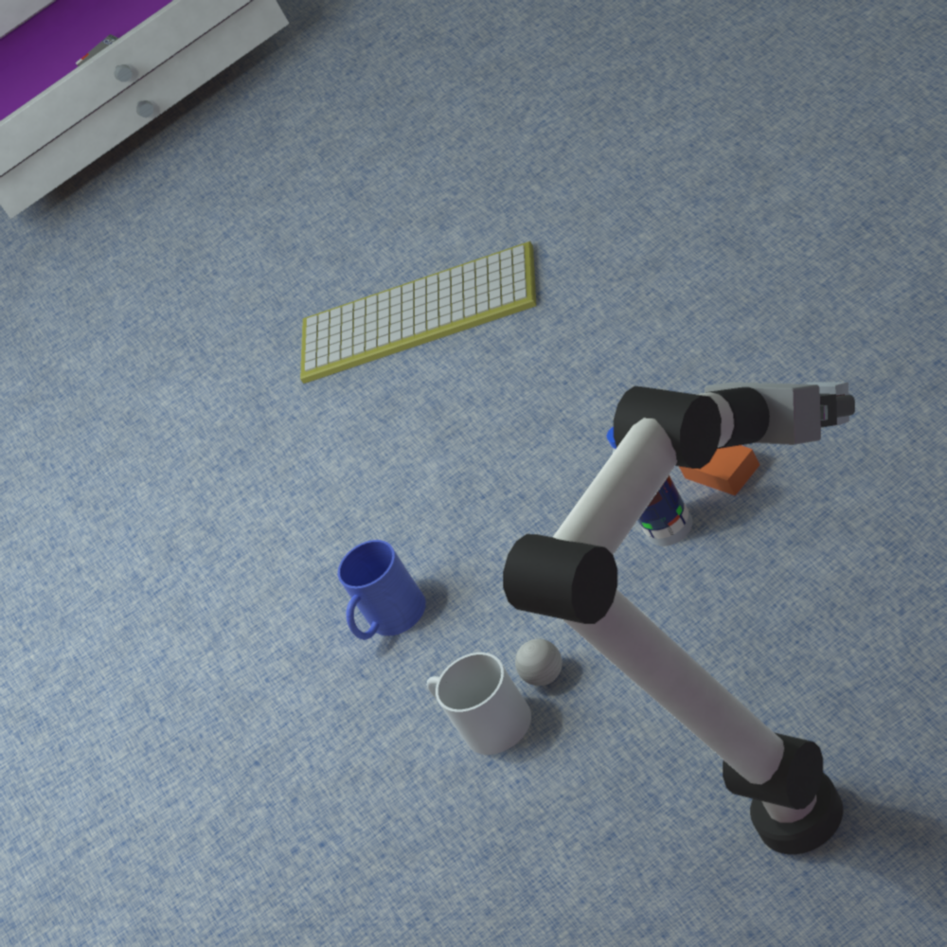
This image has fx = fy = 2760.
- What's the z-distance of point (776,789) from the camera?
- 2.95 m
- What's the z-distance of the mug located at (380,590) from the camera?
- 3.45 m
- What's the z-distance of point (830,19) from the camera?
- 4.00 m
- What's the z-distance of the block located at (725,470) from the camera?
- 3.42 m
- What's the z-distance of the ball located at (538,662) from the camera?
- 3.31 m
- What's the z-distance of point (711,538) from the camera?
- 3.40 m
- Which one is deeper in the image, point (706,472) or point (584,630)?
- point (706,472)
- Tell me if point (364,313) is nearer to the camera than 10 m. Return a boolean.
- true
